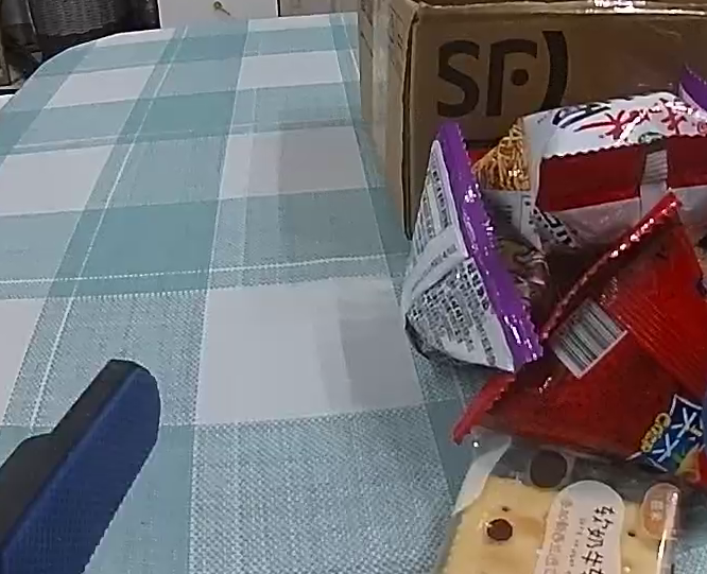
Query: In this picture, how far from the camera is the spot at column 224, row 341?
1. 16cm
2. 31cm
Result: 2.
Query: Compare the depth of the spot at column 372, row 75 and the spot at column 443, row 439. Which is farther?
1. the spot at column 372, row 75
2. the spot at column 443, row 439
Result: 1.
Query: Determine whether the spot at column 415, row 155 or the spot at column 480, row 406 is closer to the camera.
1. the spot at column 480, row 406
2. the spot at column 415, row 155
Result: 1.
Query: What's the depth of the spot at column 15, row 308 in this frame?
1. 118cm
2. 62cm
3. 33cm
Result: 3.
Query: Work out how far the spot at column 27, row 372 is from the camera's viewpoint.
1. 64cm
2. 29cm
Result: 2.
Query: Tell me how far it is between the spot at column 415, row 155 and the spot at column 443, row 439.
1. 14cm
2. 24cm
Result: 1.
